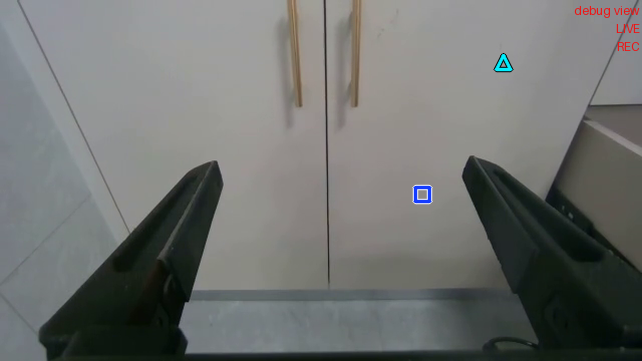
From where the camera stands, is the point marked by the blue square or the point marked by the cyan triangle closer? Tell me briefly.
That would be the point marked by the cyan triangle.
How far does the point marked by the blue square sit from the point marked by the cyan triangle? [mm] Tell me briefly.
Roughly 255 millimeters in a straight line.
